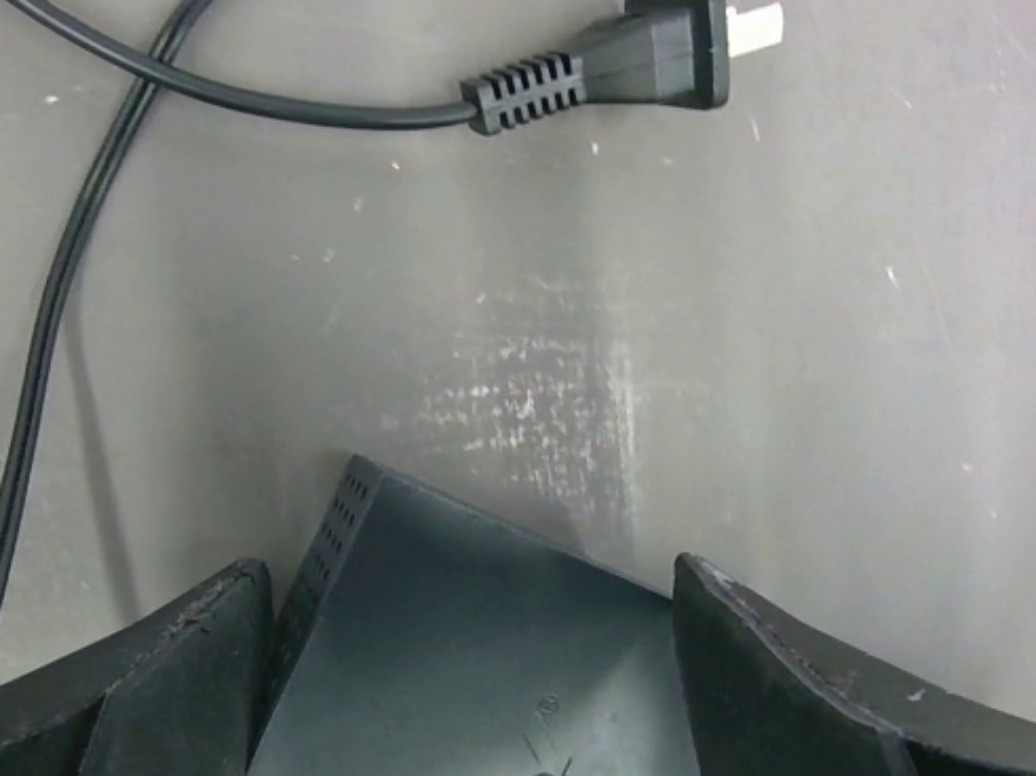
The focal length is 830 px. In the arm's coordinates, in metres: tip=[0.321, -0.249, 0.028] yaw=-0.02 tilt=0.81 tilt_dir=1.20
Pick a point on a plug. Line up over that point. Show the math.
Plug: at (663, 51)
Spot straight below the gripper: (471, 579)
Error right in the picture ~ 0.029 m
Error up in the picture ~ 0.090 m
Picture right, in the arm's axes = (cos(yaw), sin(yaw)) = (cos(-0.02), sin(-0.02)) = (1.000, -0.020)
Picture up, in the arm's axes = (-sin(yaw), cos(yaw)) = (0.020, 1.000)
Move = error right * picture right + error up * picture up = 0.029 * (1.000, -0.020) + 0.090 * (0.020, 1.000) = (0.031, 0.089) m
New position = tip + move = (0.321, -0.249) + (0.031, 0.089) = (0.352, -0.160) m
Distance to move = sqrt(0.031**2 + 0.089**2) = 0.094 m
Lined up before the move (within 0.02 m)? 0.094 >= 0.02, so no
